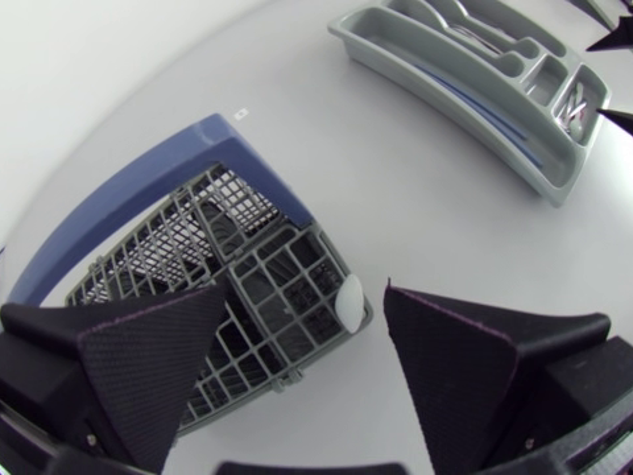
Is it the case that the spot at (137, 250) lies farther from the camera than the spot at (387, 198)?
No.
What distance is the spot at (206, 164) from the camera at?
About 0.093m.
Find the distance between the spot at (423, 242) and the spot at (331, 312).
About 0.157m.
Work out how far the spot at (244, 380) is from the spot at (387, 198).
About 0.217m.
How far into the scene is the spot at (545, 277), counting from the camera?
About 0.233m.
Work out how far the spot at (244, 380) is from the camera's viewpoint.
About 0.147m.
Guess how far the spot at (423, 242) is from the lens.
About 0.272m.
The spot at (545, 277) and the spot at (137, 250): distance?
About 0.362m.
